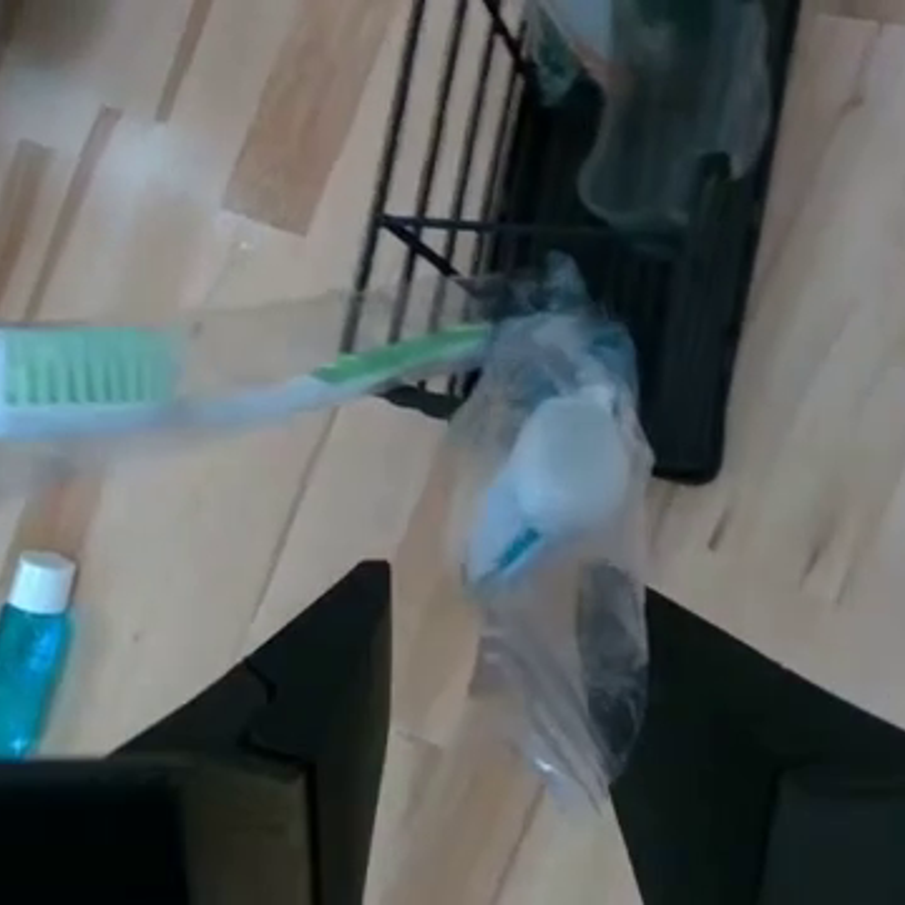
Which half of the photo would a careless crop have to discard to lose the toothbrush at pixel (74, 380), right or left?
left
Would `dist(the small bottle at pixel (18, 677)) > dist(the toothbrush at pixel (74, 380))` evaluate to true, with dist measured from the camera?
yes
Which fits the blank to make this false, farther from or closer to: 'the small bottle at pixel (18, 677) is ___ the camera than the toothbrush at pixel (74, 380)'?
closer to
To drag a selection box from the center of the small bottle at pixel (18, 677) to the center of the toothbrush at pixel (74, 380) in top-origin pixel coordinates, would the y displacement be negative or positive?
negative
